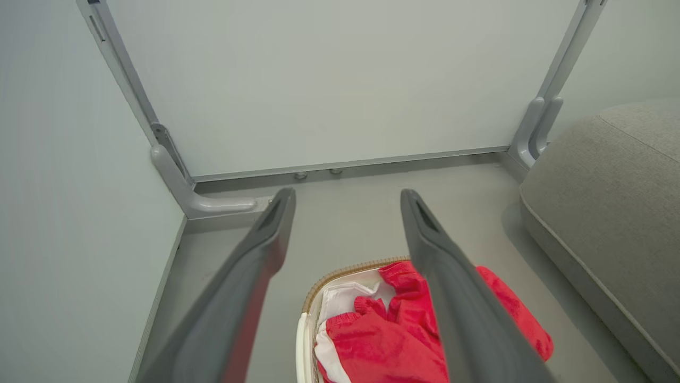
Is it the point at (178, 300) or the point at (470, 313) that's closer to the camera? The point at (470, 313).
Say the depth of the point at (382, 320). Approx. 35.0 centimeters.
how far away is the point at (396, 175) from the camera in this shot Approx. 81.0 centimeters.
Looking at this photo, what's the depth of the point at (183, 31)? Approx. 46.2 centimeters.
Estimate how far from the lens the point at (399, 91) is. Approx. 62.1 centimeters.
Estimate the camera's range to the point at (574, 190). Approx. 45.2 centimeters.
